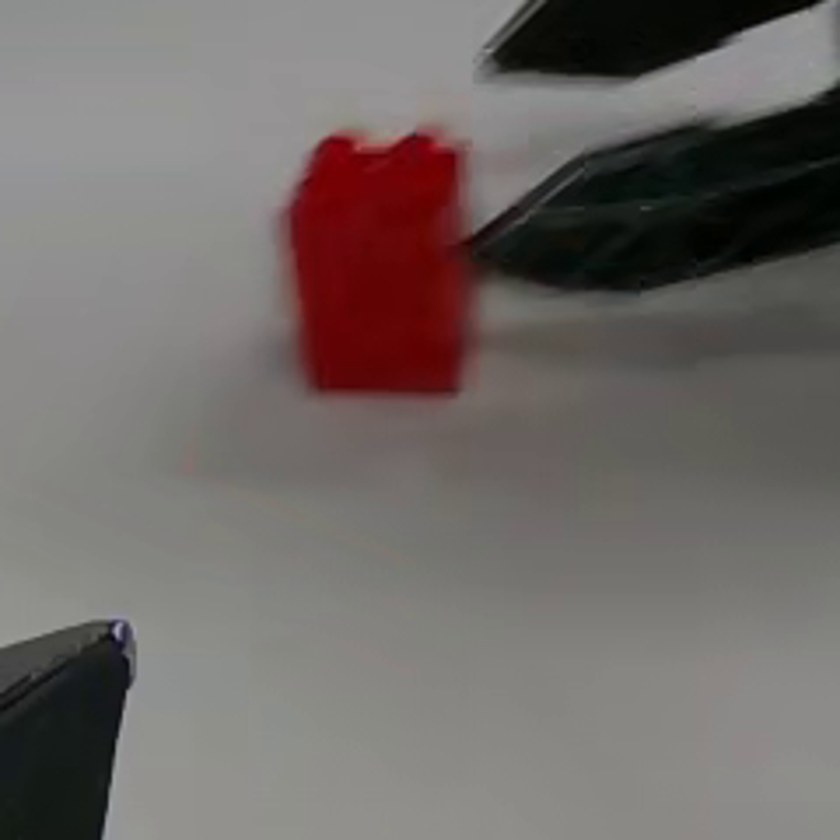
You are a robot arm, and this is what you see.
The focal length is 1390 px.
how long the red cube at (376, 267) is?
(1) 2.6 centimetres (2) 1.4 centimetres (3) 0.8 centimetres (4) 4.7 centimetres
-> 4
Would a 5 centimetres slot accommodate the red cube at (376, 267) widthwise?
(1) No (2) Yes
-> 2
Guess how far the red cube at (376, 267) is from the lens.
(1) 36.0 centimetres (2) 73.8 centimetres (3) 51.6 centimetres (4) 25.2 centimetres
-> 4
